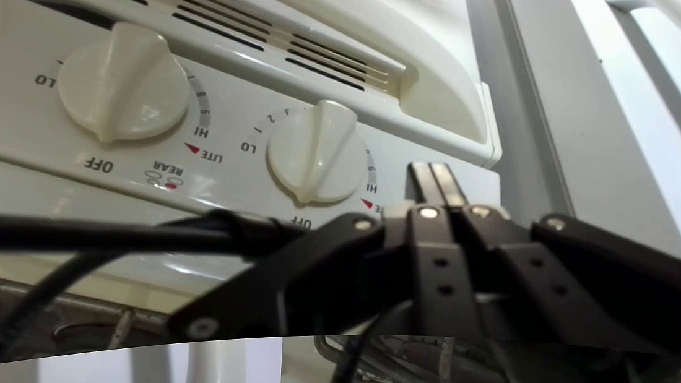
Quick one: the surface at (x=39, y=192) nearer the lens than the surface at (x=374, y=190)?
Yep
Quick one: the surface at (x=437, y=116) nearer the lens than the surface at (x=145, y=223)?
Nope
Quick one: the surface at (x=200, y=195) nearer the lens than the surface at (x=475, y=116)?
Yep
Estimate the distance from the camera to the surface at (x=605, y=161). Use cm. A rough figure will do. Just the number.
26
If you stretched a string from the surface at (x=437, y=116) straight to the surface at (x=475, y=116), how long would it be in cm? A rough figure will do. Just the number.
3
